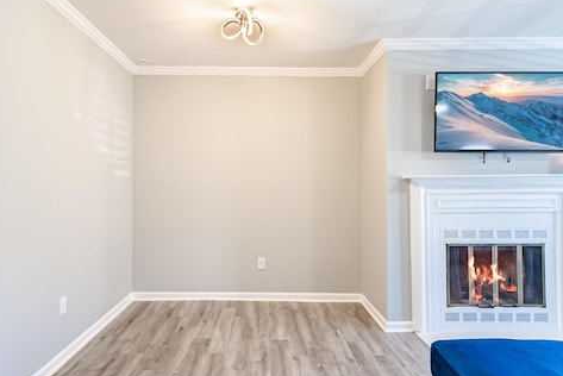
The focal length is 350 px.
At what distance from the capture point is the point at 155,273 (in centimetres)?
379

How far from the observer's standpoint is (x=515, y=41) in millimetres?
3177

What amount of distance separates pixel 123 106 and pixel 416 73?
282cm

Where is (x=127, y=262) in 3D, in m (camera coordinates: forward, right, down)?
(3.66, -1.64, 0.79)

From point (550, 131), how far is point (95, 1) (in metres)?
3.74

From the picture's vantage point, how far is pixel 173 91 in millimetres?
3808

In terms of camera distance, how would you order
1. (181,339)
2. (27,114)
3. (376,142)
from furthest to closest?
(376,142) > (181,339) > (27,114)

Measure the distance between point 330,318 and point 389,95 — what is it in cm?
212

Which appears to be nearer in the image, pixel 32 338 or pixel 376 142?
pixel 32 338

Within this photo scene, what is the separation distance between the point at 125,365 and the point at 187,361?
42cm

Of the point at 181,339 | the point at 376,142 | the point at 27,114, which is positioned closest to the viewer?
the point at 27,114

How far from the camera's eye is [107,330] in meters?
2.99

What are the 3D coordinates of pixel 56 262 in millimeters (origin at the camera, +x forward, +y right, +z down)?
(2324, -1540, 508)

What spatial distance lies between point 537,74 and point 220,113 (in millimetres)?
2917

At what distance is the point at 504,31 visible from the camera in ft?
9.89

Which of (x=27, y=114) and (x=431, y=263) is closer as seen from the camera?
(x=27, y=114)

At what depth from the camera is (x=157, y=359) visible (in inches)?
98.0

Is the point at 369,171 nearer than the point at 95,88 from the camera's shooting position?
No

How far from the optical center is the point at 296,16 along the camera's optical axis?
2.65 m

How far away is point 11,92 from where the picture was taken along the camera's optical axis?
6.16 feet

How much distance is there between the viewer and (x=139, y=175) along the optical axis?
3.78 m

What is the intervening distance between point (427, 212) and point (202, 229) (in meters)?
2.25

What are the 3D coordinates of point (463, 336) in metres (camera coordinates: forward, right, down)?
(3.00, 1.48, 1.21)
